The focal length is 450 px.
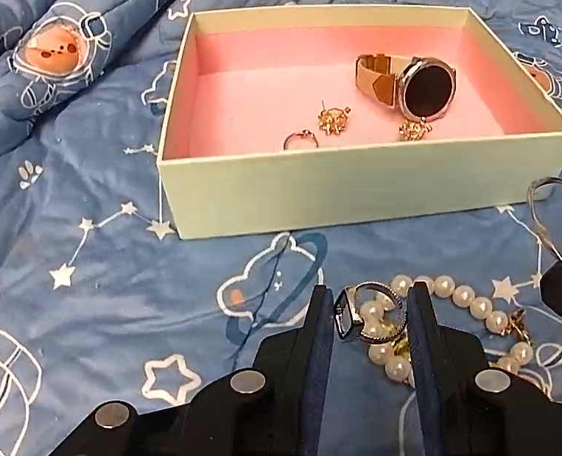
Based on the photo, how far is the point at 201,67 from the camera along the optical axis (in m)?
0.299

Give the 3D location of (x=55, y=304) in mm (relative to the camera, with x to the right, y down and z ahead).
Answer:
(-101, 35, 180)

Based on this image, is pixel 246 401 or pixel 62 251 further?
pixel 62 251

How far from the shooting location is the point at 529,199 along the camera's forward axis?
0.697 feet

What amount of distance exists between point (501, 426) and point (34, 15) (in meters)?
0.344

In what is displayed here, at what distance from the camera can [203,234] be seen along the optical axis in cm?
21.1

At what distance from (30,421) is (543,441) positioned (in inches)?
6.66

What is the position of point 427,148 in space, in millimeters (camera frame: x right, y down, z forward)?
(61, -33, 181)

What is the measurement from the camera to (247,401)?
79 mm

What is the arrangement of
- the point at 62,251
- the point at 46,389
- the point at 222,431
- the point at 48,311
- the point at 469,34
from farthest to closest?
the point at 469,34 > the point at 62,251 > the point at 48,311 > the point at 46,389 > the point at 222,431

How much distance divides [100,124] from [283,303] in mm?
165

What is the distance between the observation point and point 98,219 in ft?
0.703

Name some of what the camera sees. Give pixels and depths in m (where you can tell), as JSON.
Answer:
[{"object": "small silver ring", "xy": [377, 288]}, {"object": "rose-gold watch", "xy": [420, 85], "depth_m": 0.249}, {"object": "blue quilt", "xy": [4, 199], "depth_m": 0.215}, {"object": "pale green box", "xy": [365, 191], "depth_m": 0.198}]

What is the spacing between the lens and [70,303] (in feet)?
0.595

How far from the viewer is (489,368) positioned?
8.0 centimetres

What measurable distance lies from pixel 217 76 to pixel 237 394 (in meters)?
0.261

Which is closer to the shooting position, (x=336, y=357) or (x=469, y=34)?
(x=336, y=357)

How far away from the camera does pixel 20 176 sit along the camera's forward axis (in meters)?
0.230
